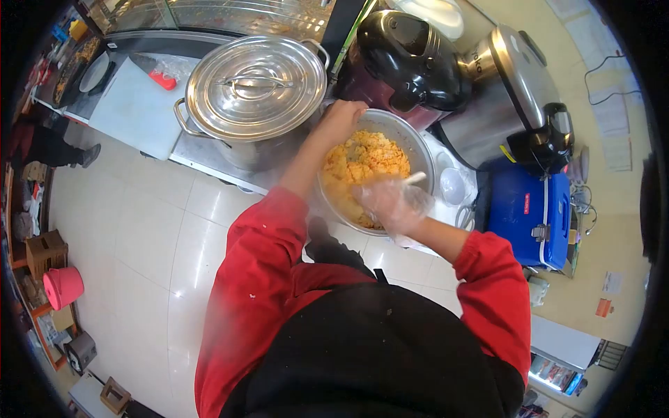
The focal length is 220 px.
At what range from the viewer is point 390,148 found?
45.9 cm

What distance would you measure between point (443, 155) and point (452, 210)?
0.161 meters

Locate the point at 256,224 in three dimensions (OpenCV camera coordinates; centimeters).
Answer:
(-9.1, 2.1, 25.8)

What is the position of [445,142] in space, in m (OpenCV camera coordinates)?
(0.338, -0.191, 0.543)

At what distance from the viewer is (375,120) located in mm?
406

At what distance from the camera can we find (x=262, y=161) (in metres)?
0.432

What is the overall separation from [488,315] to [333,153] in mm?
409

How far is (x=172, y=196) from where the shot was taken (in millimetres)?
1082

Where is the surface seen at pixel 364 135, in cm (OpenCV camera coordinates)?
(7.7, -16.2, 46.5)

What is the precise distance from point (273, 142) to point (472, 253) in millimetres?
405

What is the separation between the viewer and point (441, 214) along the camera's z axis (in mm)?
537

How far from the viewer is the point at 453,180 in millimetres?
530

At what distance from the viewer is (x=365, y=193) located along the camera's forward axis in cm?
36.3

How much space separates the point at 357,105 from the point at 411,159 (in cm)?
18.3

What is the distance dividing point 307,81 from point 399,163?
0.869ft

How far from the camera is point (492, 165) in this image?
59.6 centimetres

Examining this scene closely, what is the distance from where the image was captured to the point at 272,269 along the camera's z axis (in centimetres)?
26.3
